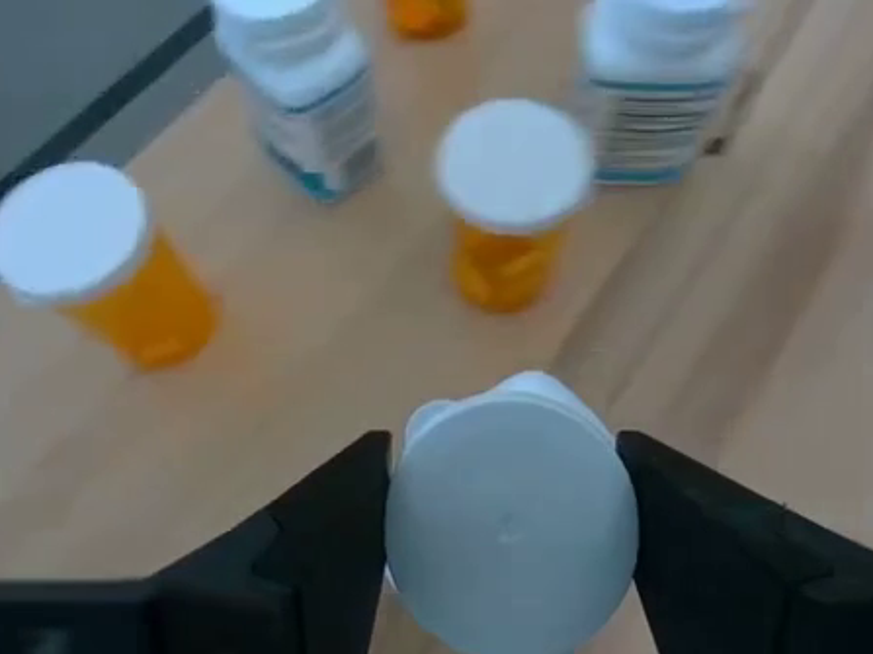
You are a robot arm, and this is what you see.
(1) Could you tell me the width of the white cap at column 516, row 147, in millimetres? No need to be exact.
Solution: Roughly 44 millimetres
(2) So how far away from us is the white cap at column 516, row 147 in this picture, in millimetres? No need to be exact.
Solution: Roughly 182 millimetres
